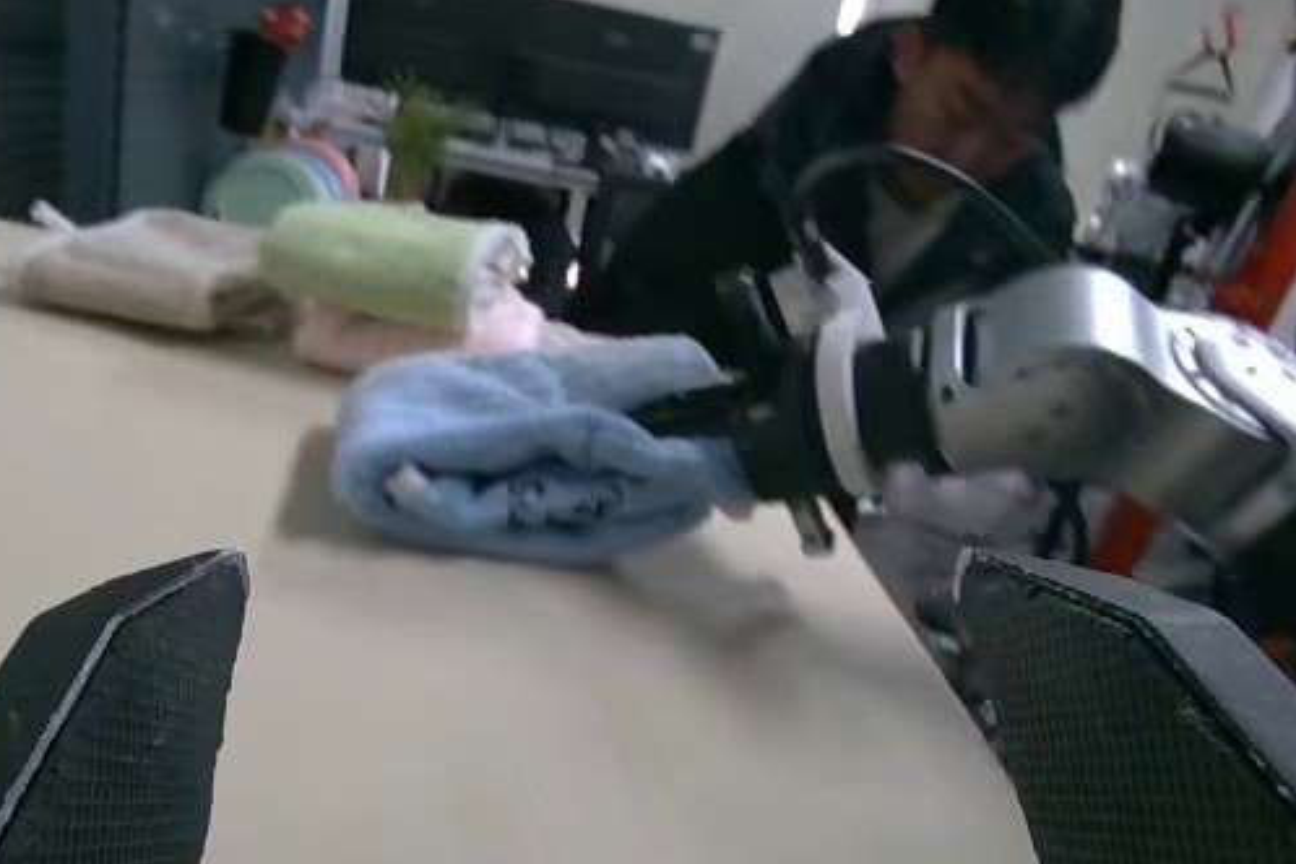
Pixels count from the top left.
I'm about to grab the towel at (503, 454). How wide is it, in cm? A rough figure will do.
15 cm
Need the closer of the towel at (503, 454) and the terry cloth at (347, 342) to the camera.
the towel
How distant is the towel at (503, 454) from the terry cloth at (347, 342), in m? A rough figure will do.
0.20 m
